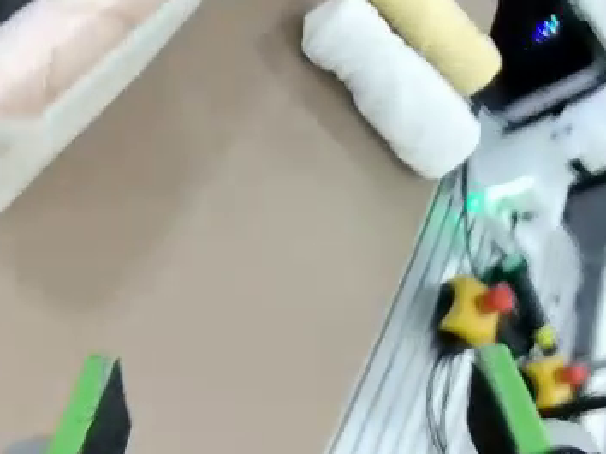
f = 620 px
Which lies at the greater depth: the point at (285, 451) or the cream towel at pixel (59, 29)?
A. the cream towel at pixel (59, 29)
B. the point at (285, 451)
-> B. the point at (285, 451)
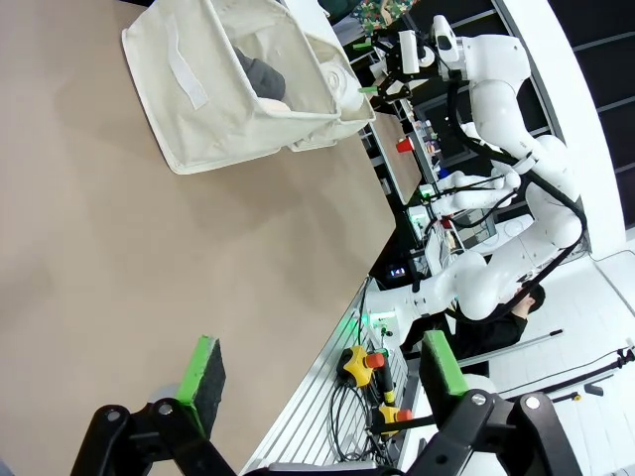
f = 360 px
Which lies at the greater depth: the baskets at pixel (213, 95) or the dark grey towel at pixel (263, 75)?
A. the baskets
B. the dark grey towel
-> B. the dark grey towel
